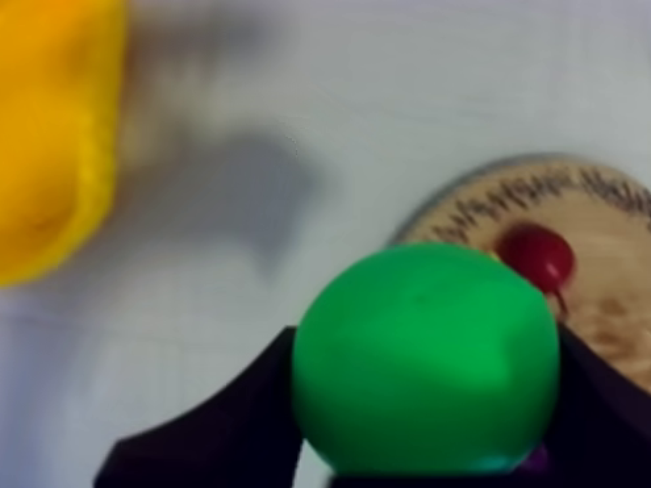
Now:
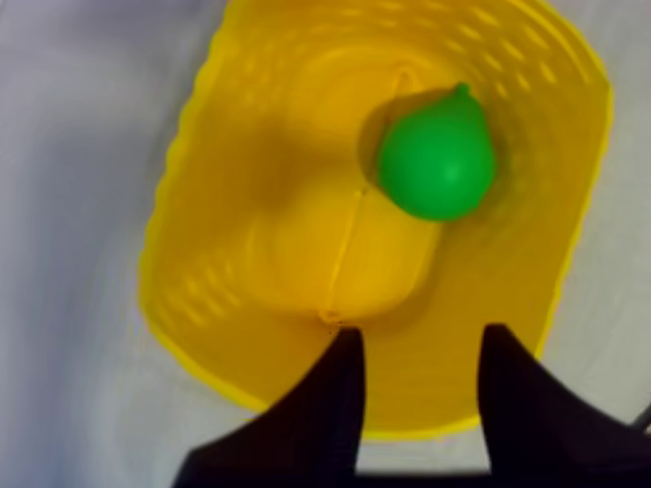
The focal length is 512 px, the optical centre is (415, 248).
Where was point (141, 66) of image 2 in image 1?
out of view
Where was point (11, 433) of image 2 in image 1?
out of view
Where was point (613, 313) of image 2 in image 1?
[308, 154]
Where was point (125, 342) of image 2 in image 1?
out of view
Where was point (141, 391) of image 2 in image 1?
out of view
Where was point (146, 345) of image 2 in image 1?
out of view
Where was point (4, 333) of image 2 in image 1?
out of view
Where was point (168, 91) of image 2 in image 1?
out of view
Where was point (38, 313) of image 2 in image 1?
out of view
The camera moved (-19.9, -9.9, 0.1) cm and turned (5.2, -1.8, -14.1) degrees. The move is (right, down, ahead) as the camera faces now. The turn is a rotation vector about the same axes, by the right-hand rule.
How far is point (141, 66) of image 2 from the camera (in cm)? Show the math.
In image 1: out of view, so can't triangulate
Estimated depth ≈ 29.9 cm
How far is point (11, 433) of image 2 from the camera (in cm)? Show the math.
In image 1: out of view, so can't triangulate
Estimated depth ≈ 29.6 cm
